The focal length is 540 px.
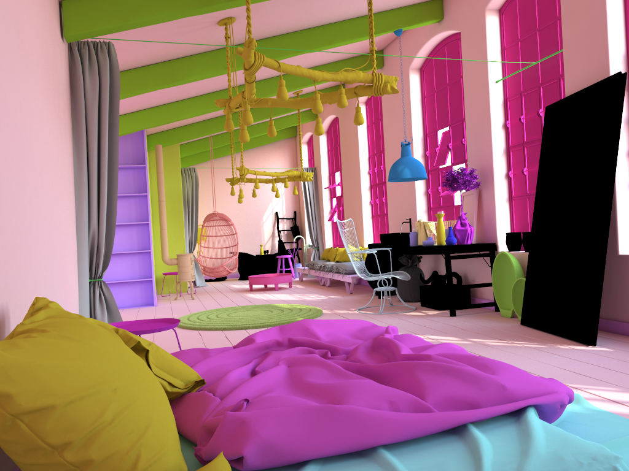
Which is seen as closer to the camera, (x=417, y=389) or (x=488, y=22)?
(x=417, y=389)

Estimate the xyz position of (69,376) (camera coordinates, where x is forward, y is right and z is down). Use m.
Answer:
(1.54, -0.69, 0.38)

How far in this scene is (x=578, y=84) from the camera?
16.7ft

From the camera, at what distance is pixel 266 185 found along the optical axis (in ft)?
49.4

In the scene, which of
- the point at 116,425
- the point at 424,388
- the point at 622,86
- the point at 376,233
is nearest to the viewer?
the point at 116,425

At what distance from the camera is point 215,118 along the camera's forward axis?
10506 mm

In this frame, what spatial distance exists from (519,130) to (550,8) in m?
1.30

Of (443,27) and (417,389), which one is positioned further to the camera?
(443,27)

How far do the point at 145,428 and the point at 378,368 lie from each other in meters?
1.10

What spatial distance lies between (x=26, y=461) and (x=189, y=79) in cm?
560

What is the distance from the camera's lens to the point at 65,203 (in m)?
3.94

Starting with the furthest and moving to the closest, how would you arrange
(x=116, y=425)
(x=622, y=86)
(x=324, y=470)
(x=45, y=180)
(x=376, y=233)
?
1. (x=376, y=233)
2. (x=622, y=86)
3. (x=45, y=180)
4. (x=324, y=470)
5. (x=116, y=425)

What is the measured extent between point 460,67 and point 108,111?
4.81 metres

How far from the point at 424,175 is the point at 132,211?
16.2 ft

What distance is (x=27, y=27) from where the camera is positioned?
303cm

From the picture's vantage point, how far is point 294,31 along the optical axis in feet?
22.2

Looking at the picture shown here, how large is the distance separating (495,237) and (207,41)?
4039 millimetres

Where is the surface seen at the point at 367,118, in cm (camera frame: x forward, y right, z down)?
(1069, 103, -242)

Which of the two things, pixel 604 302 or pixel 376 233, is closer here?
pixel 604 302

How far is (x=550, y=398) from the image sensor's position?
7.58ft

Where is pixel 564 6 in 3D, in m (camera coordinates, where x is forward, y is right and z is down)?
(5.21, 2.39, -2.25)

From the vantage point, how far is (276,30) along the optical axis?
257 inches

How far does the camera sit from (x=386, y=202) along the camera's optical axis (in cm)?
1007
